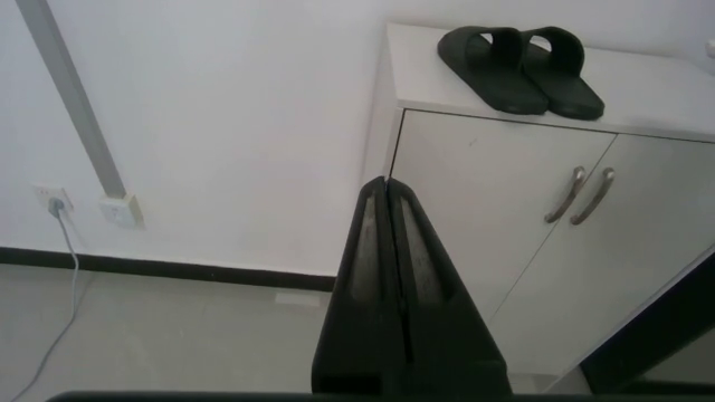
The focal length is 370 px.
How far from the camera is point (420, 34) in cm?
60.3

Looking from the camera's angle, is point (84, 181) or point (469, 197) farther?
point (84, 181)

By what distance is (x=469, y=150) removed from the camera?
452mm

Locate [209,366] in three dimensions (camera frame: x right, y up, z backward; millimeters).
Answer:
(-384, -422, -948)

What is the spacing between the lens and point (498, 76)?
0.46 m

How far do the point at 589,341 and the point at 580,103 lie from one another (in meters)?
0.61

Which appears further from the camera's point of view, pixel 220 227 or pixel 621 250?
pixel 220 227

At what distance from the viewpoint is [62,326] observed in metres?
0.96

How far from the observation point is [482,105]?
1.377 ft

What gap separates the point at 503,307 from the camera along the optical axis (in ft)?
2.29

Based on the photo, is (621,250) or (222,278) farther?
(222,278)

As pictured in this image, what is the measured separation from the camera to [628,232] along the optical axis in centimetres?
56.3

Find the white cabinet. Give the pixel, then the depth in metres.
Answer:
[492, 223], 0.542 metres

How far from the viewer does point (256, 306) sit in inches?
42.26

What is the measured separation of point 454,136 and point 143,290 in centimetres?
101.8

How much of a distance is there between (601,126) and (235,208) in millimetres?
785

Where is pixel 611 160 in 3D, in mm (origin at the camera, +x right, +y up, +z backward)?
(338, 61, -469)

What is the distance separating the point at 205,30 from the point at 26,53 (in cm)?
34.4
